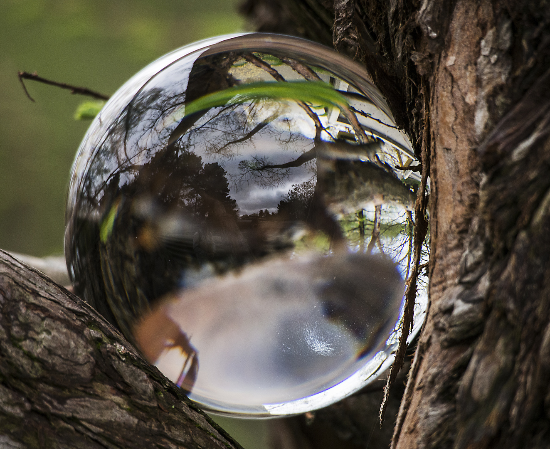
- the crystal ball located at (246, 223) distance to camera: 118 millimetres
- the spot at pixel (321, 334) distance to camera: 125 millimetres
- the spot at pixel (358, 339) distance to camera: 129 millimetres
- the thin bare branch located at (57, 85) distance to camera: 166 millimetres
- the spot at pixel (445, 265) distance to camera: 103 millimetres
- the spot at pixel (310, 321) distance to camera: 123 millimetres
